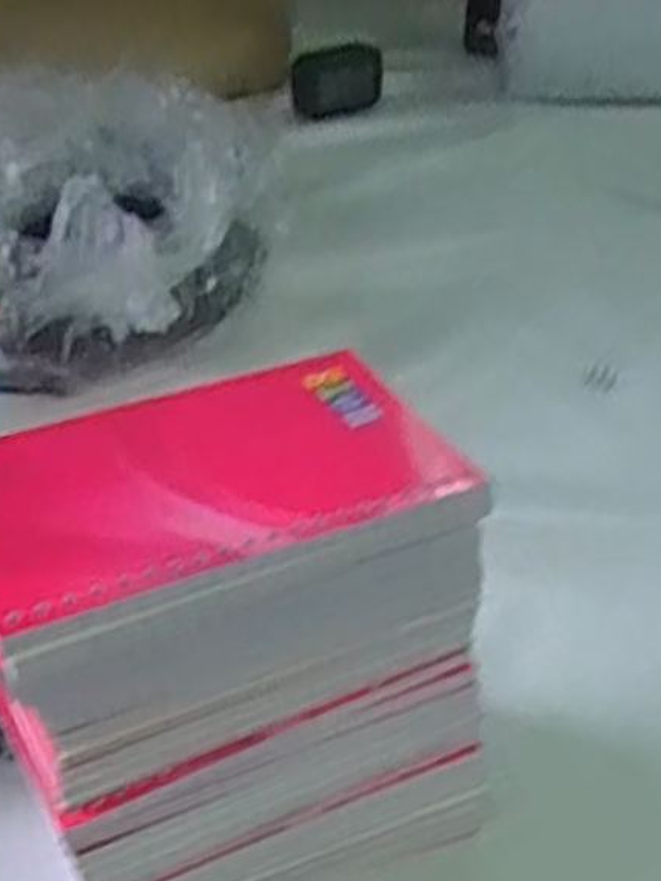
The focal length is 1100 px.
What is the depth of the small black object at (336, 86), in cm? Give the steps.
Opposite edges: (289, 81), (382, 81)
Real size ≈ 8.3 cm
Apparent size = 382 − 289 = 93 px
Distance from the camera = focal length × real size ÷ apparent size = 1100 × 8.3 ÷ 93 = 98.2 cm
